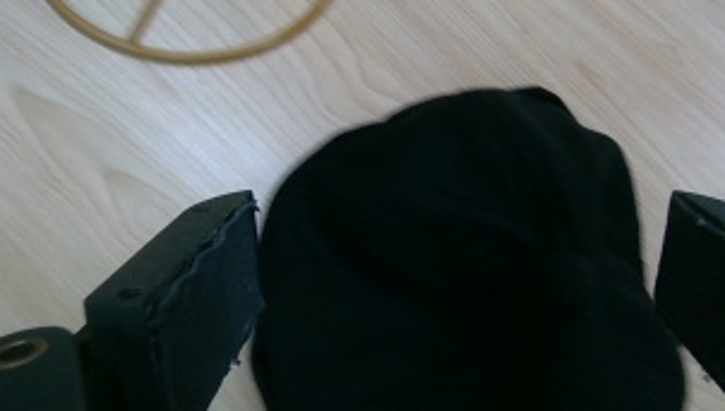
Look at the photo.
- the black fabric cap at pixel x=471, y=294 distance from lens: 16.7 centimeters.
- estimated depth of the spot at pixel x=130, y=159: 24.3 centimeters.
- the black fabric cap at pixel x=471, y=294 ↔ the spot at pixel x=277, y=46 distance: 16.9 centimeters.
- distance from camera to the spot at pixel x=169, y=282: 7.1 centimeters.
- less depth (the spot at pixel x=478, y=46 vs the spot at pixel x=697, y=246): The spot at pixel x=697, y=246.
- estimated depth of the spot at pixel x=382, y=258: 18.3 centimeters.
